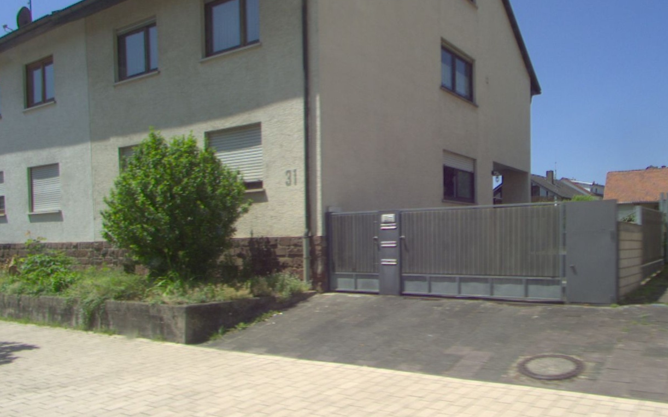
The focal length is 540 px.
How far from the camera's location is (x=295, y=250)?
34.7ft

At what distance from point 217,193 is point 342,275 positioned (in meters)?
2.71

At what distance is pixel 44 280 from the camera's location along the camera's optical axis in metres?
11.2

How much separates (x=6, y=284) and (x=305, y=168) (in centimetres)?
697

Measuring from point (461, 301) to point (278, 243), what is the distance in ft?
13.3

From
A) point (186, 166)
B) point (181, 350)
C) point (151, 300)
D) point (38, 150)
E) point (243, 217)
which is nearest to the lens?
point (181, 350)

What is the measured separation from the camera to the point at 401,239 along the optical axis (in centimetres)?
920

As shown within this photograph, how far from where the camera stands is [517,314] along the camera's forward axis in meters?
7.34

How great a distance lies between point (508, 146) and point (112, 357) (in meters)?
14.4

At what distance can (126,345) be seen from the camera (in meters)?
8.20

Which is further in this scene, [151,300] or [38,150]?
[38,150]

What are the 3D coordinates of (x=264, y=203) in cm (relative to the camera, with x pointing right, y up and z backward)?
(-138, 10, -1122)

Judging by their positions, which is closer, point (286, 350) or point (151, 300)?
point (286, 350)

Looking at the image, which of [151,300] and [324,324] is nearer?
[324,324]

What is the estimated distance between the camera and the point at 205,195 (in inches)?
379

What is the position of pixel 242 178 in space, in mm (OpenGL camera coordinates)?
(-1738, 544, -10842)

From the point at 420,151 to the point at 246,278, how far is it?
5.39m

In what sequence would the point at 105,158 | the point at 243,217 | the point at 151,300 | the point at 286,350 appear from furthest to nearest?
1. the point at 105,158
2. the point at 243,217
3. the point at 151,300
4. the point at 286,350

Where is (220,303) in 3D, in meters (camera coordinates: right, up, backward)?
(-1.76, -1.43, -8.54)

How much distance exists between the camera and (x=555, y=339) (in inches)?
238

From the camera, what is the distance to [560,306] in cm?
735

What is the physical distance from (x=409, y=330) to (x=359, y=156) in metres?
4.88

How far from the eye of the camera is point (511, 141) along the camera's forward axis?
18.3 metres
